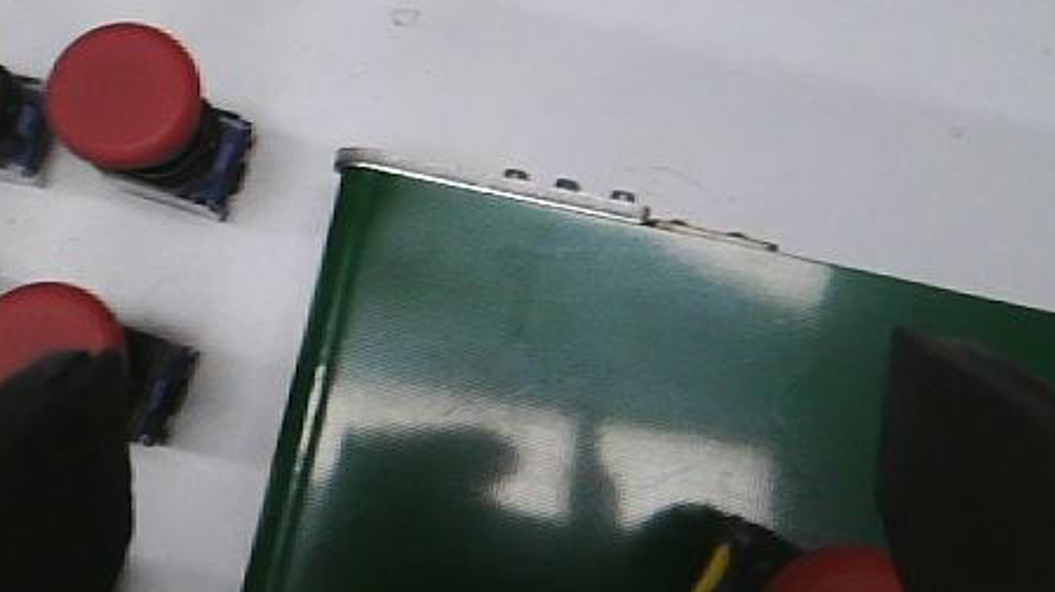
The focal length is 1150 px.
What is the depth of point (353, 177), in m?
0.288
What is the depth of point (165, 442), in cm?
33.5
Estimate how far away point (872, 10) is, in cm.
37.6
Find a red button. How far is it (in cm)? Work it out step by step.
Position in the image: (121, 90)
Edge pixels: (48, 96), (200, 96)
Size in pixels = 200 - 48 = 152 px
Physical size ≈ 3.7 cm
Distance from the camera = focal length · physical size / size in pixels = 1150 · 3.7 / 152 = 28.0 cm
